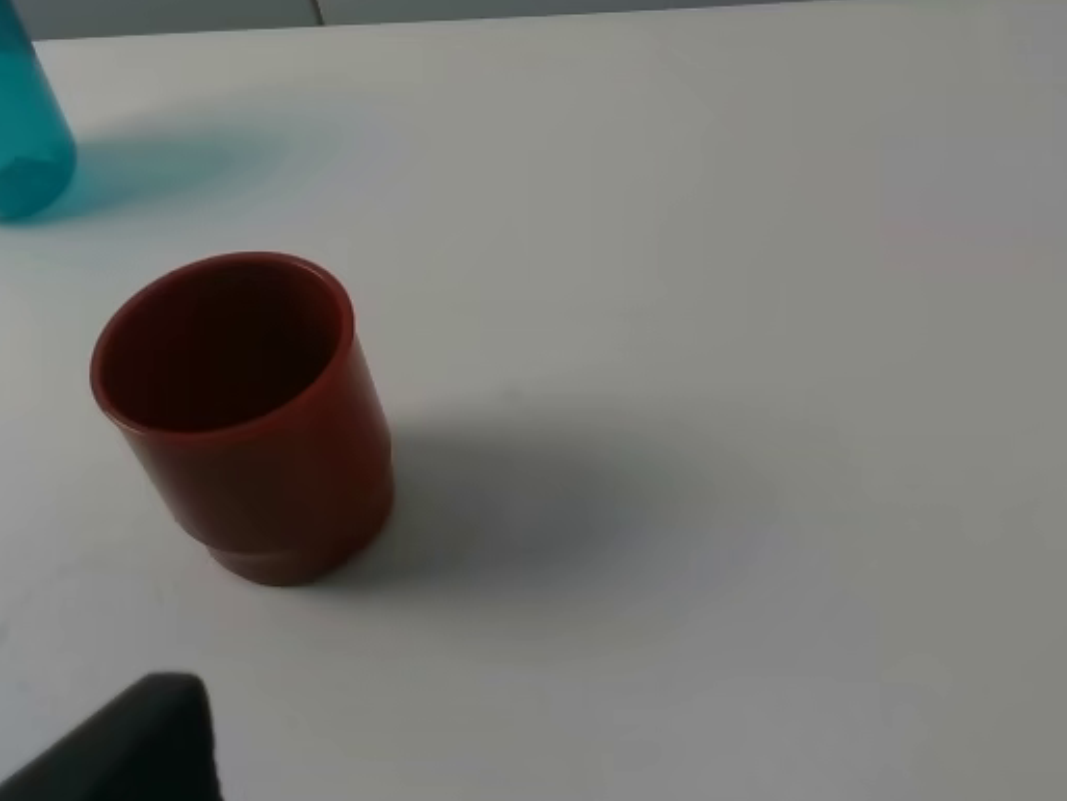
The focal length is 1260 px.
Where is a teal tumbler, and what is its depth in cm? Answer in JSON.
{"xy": [1, 92], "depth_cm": 48.6}
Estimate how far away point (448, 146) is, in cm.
53.2
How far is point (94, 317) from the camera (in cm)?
47.3
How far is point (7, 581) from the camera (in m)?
0.39
